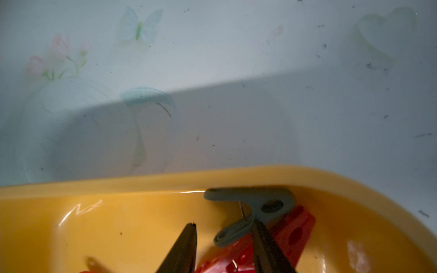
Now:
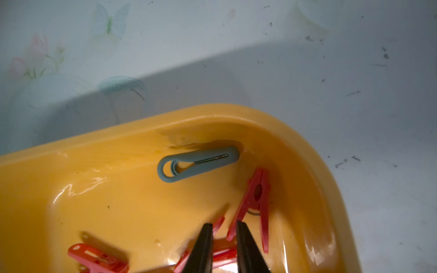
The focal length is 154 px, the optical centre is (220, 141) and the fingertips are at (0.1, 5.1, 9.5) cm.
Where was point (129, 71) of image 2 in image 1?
[156, 82]
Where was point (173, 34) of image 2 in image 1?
[209, 47]
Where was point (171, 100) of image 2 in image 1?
[201, 120]
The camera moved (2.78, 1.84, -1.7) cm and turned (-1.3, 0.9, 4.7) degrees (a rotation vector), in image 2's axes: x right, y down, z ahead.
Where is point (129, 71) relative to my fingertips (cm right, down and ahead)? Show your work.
Match in image 1: (156, 82)
Lens distortion: small
With the camera's turn undone = (156, 82) rotated by (1.3, -0.9, -4.7) degrees = (148, 83)
Shift in x = 148 − 129 = 19 px
Pixels from centre = 148 − 220 = -72 px
Depth = (focal length × move right − pixels from centre × move ahead) / shift = (154 × 2.78 − (-72) × (-1.7)) / 19 = (428.12 − 122.4) / 19 = 305.72 / 19 = 16.1 cm
Right of the camera ≈ -9.6 cm
Down from the camera ≈ -6.9 cm
Offset = (right, down, depth) − fingertips = (-9.6, -6.9, 16.1) − (0.1, 5.1, 9.5) = (-9.7, -12.0, 6.6) cm
Between the fingers? no
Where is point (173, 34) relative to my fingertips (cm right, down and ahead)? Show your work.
Match in image 1: (209, 47)
Lens distortion: small
With the camera's turn undone = (209, 47) rotated by (1.3, -0.9, -4.7) degrees = (198, 43)
Shift in x = 198 − 173 = 25 px
Pixels from centre = 198 − 220 = -22 px
Depth = (focal length × move right − pixels from centre × move ahead) / shift = (154 × 2.78 − (-22) × (-1.7)) / 25 = (428.12 − 37.4) / 25 = 390.72 / 25 = 15.6 cm
Right of the camera ≈ -4.8 cm
Down from the camera ≈ -10.2 cm
Offset = (right, down, depth) − fingertips = (-4.8, -10.2, 15.6) − (0.1, 5.1, 9.5) = (-4.9, -15.3, 6.1) cm
Between the fingers? no
